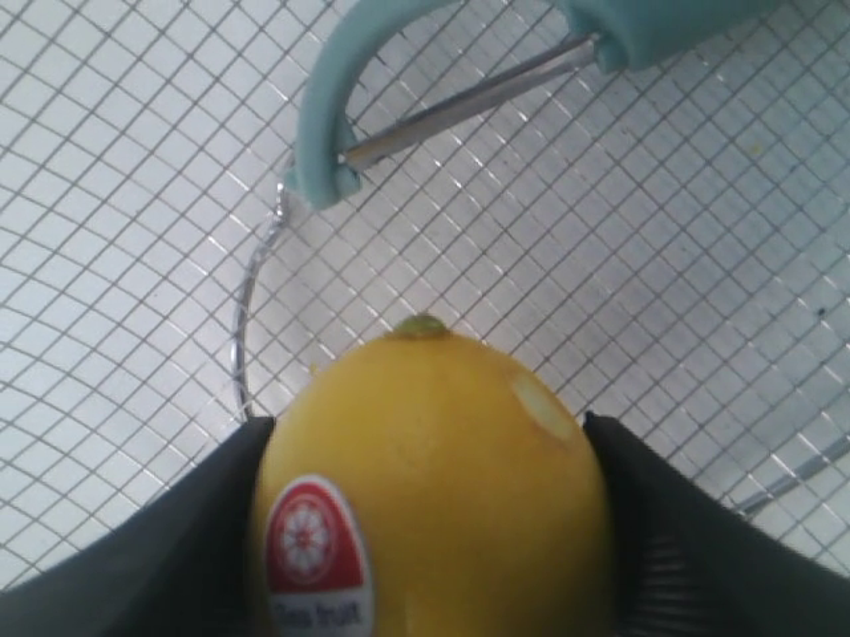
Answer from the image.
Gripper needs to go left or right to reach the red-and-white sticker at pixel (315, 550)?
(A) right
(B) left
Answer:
B
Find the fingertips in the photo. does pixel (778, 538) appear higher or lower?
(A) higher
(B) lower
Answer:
B
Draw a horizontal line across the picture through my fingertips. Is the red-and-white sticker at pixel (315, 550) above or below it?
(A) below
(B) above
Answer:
A
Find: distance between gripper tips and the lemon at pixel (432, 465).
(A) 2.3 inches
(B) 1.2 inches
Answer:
B
